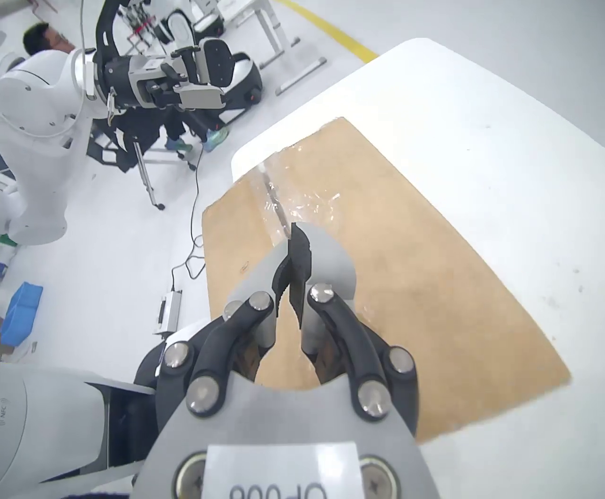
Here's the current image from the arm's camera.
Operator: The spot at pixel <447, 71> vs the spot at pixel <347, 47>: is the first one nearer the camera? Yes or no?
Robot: yes
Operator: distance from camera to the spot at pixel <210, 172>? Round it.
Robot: about 6 feet
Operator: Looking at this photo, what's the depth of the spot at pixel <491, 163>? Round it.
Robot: about 1 foot
